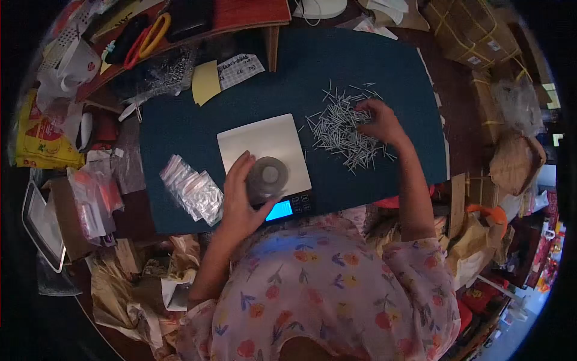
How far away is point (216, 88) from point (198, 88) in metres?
0.048

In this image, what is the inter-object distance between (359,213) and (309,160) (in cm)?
21.6

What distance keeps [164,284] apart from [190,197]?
1.370 feet

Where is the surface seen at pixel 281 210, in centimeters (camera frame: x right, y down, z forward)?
(-1.5, 6.5, 38.6)

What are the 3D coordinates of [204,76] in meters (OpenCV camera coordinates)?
(-0.197, -0.241, 0.354)

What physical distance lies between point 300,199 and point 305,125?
0.530ft

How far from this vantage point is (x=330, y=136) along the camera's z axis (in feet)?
1.292

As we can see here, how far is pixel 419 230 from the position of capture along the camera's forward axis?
301 millimetres

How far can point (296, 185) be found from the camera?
0.359 metres

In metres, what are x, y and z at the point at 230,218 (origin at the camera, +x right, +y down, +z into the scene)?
(-0.095, 0.064, 0.290)

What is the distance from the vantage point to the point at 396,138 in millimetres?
308

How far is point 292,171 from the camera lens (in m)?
0.355

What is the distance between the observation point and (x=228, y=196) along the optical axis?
0.291 metres

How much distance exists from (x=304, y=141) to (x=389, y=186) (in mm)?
248

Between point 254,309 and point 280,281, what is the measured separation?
2.06 inches

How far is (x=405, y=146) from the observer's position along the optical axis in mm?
299

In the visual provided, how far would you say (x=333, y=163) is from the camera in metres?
0.403

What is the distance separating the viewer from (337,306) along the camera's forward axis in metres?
0.178
